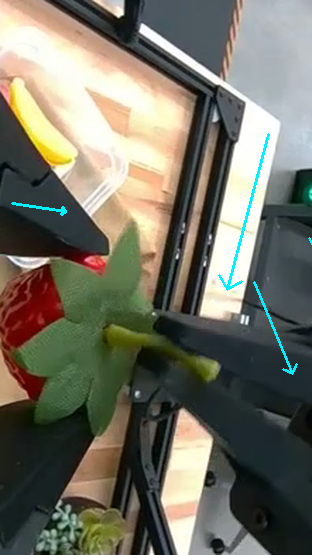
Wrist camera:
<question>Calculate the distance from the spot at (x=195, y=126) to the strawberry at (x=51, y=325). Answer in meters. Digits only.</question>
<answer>0.590</answer>
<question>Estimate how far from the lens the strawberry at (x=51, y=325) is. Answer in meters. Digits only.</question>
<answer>0.092</answer>
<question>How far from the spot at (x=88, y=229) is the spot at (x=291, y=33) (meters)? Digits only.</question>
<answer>2.418</answer>
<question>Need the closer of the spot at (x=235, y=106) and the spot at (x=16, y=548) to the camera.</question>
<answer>spot at (x=16, y=548)</answer>
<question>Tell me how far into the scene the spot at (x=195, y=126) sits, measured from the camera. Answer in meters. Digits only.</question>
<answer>0.635</answer>
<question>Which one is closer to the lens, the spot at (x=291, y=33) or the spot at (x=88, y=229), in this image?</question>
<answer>spot at (x=88, y=229)</answer>
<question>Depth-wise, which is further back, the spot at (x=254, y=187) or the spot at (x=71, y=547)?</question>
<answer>spot at (x=254, y=187)</answer>
